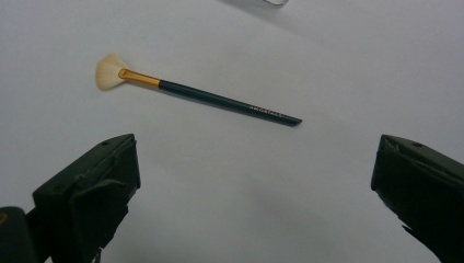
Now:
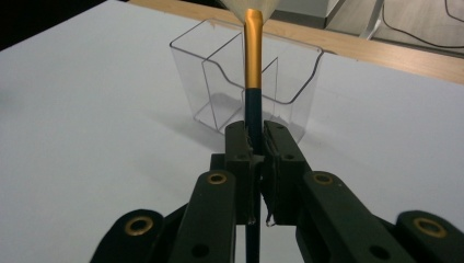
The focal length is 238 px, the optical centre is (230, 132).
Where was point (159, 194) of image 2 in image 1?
[143, 34]
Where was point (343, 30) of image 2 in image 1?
out of view
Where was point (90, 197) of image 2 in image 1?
[62, 37]
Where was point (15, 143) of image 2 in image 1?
out of view
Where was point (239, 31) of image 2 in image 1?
out of view
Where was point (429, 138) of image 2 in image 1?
out of view
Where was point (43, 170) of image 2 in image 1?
out of view
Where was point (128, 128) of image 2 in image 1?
out of view
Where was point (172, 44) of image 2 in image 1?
out of view
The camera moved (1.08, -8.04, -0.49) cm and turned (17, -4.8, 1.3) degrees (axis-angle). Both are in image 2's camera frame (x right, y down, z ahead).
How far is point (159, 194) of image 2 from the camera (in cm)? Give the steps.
In image 1: (143, 34)
Lens distortion: small
Corrected for the turn = (143, 34) rotated by (-17, 4.8, -1.3) degrees = (169, 113)
Disparity in y = 113 - 194 = -81 px
Pixels from centre = 113 - 132 = -19 px
Depth = (focal length * move down - pixels from centre * move ahead) / disparity = (238 * (-8.04) - (-19) * (-0.49)) / (-81) = (-1913.52 - 9.31) / (-81) = -1922.83 / (-81) = 23.7 cm
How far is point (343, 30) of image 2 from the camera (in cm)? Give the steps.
In image 1: out of view, so can't triangulate
Depth: about 163.4 cm
